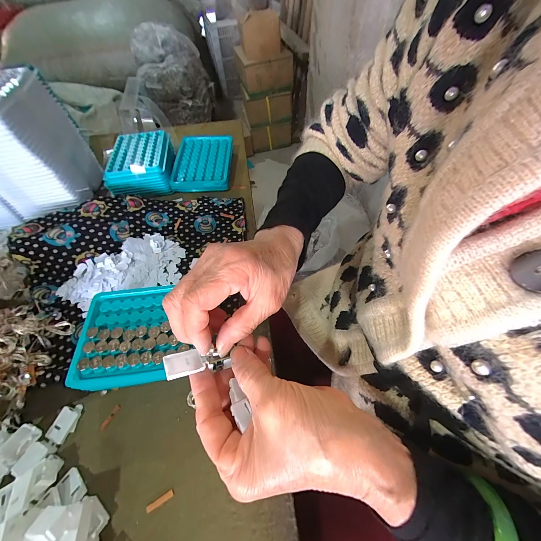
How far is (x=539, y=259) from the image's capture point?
116 mm

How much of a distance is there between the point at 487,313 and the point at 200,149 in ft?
1.600

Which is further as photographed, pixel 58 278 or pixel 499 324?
pixel 58 278

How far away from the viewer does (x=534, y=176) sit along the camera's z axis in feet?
0.292

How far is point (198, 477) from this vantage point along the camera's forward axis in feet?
0.698

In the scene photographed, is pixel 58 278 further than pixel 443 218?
Yes

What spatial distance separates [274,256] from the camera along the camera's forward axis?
0.673 feet

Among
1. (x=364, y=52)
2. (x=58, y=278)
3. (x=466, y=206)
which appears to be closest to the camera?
(x=466, y=206)

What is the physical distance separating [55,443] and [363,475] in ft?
0.881

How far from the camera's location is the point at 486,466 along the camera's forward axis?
21.0cm

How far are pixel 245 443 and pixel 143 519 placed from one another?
13.5cm

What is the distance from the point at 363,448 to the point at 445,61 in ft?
0.800

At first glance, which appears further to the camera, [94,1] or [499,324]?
[94,1]

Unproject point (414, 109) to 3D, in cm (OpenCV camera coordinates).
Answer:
(10.7, -12.0, 18.5)

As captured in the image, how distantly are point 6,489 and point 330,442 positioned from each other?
0.267 meters

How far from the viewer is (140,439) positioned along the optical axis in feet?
0.746

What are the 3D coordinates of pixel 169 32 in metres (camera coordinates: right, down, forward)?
(-0.560, -1.325, 1.384)

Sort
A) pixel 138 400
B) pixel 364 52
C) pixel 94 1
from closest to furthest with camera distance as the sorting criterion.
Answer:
pixel 138 400 < pixel 364 52 < pixel 94 1

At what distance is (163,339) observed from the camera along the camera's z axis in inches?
9.36

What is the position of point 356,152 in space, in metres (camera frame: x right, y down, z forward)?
(0.099, -0.136, 0.286)

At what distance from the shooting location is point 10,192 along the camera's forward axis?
1.123 feet

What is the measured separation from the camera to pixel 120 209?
36.1 cm

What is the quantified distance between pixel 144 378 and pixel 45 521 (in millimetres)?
101
